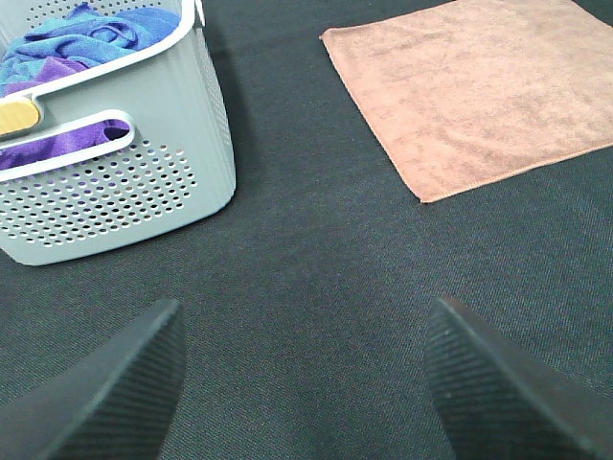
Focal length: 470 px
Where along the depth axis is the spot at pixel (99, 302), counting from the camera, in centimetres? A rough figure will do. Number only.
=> 43
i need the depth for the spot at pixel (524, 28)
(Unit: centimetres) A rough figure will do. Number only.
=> 61
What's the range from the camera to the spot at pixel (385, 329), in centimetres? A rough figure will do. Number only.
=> 38
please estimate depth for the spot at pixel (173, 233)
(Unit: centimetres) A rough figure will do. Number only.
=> 47
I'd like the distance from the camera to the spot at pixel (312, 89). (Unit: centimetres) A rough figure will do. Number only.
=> 59
